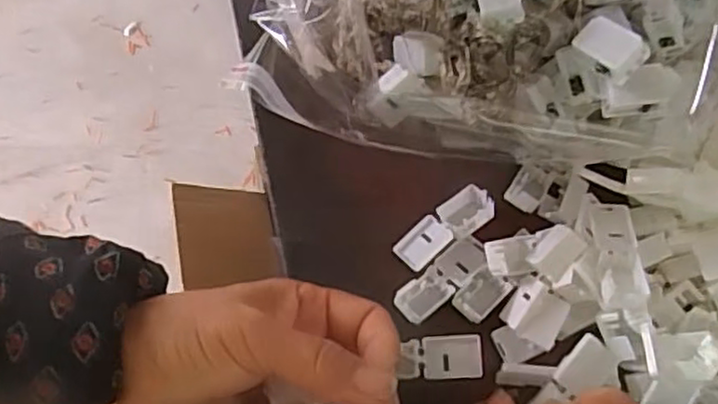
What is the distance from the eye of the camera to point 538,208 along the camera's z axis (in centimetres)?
35.9

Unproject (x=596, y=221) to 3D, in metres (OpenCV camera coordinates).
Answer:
(0.118, 0.009, 0.342)

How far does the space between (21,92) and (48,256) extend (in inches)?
41.62

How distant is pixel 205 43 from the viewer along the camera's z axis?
124.7 centimetres

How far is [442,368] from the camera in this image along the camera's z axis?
325 mm

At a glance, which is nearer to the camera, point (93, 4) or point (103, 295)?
point (103, 295)

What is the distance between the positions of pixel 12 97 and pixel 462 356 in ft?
3.707

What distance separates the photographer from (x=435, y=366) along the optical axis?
1.067 feet

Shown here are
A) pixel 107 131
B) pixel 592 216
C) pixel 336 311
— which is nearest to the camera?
pixel 336 311

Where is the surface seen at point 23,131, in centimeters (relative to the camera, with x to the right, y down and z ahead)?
(-57.7, -12.1, 118.1)

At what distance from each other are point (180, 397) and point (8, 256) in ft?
0.316

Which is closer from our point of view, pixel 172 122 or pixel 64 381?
pixel 64 381

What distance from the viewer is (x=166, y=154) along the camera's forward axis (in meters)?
1.165

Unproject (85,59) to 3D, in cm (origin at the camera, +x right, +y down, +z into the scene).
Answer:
(-49.3, -25.7, 123.7)

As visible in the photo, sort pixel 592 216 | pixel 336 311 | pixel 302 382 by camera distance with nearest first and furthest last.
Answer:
pixel 302 382
pixel 336 311
pixel 592 216

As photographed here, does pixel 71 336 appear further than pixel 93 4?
No

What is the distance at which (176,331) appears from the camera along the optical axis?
264mm

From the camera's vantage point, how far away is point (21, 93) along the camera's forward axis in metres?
1.206

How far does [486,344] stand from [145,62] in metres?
1.054

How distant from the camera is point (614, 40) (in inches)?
11.18

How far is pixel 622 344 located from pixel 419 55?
0.167 metres

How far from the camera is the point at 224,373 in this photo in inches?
10.22

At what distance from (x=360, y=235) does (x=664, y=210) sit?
0.500ft
